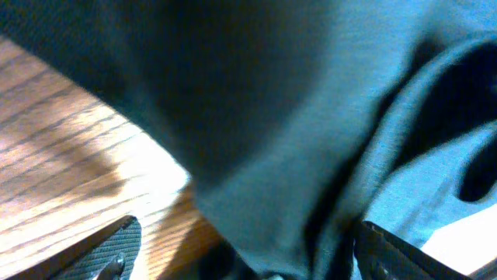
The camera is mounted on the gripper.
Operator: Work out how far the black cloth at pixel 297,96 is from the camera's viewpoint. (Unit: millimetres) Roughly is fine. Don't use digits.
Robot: eighty-eight millimetres
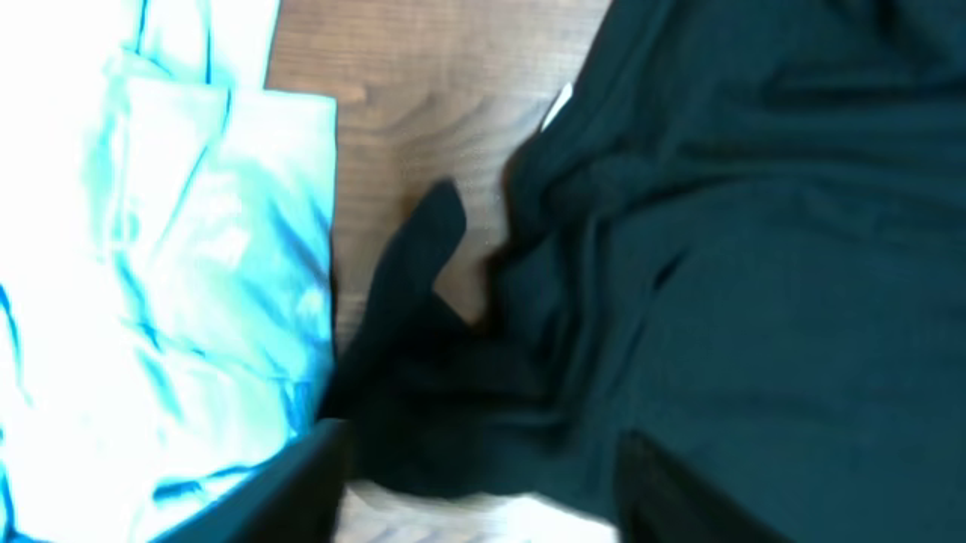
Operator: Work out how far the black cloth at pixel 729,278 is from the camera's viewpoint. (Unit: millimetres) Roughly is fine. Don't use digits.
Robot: two hundred eighty-eight millimetres
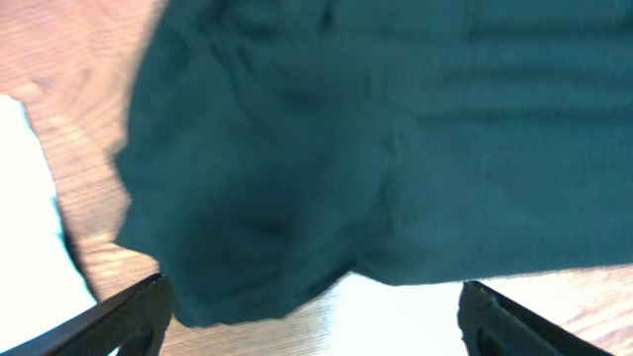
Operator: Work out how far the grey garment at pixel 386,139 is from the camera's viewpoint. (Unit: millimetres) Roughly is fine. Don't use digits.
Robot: two hundred thirty-four millimetres
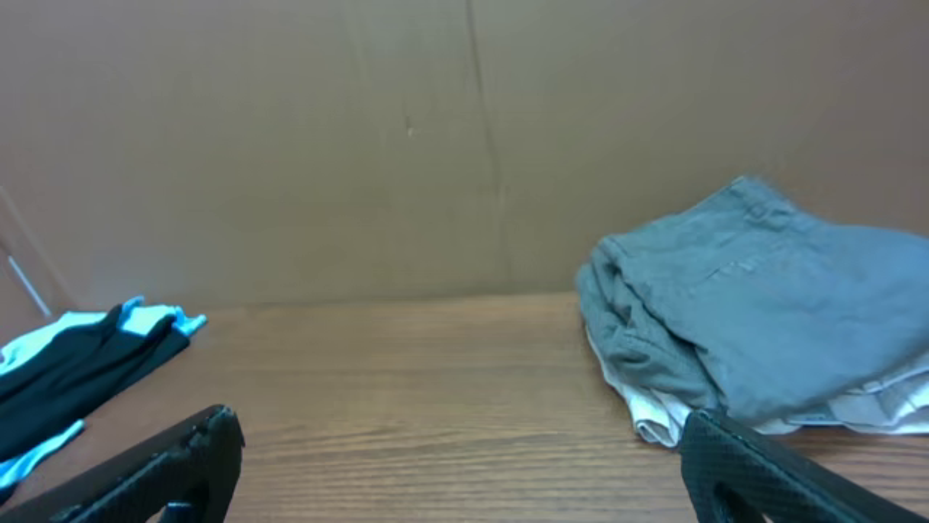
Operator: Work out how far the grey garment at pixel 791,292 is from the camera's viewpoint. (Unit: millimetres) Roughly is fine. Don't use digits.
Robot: four hundred ten millimetres
